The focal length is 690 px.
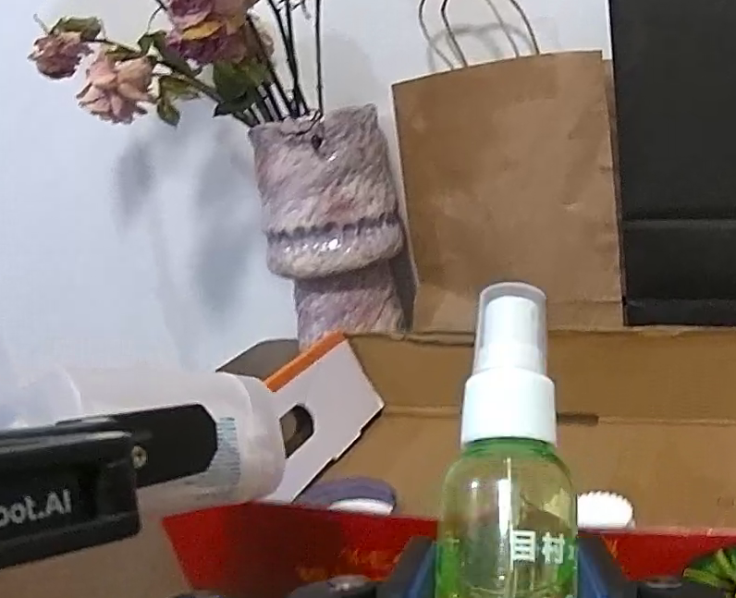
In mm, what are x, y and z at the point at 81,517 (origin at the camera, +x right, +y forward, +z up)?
(-54, 113, -37)

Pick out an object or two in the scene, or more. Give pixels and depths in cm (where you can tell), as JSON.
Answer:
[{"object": "upright green spray bottle", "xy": [509, 555], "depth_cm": 12.0}, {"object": "white lid", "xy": [601, 509]}, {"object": "purple lid", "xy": [350, 492]}, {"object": "frosted bottle", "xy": [236, 439], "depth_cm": 20.0}]

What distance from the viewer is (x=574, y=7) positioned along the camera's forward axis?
1.889 feet

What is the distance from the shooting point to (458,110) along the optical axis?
0.61 m

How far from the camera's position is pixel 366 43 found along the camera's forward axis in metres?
0.68

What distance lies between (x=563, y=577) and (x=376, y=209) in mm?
536

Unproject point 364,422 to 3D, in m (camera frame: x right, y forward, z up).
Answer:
(-0.003, 0.510, -0.092)

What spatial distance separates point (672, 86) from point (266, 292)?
0.53m

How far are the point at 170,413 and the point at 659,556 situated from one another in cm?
17.9

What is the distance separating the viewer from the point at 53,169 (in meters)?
0.97

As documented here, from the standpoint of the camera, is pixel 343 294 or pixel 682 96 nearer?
pixel 682 96

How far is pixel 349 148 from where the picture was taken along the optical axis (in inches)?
24.26

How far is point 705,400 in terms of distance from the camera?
0.42 meters

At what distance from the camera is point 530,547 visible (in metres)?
0.12

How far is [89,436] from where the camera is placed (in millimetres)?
117

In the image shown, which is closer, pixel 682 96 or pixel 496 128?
pixel 682 96

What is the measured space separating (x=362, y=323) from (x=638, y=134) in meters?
0.31
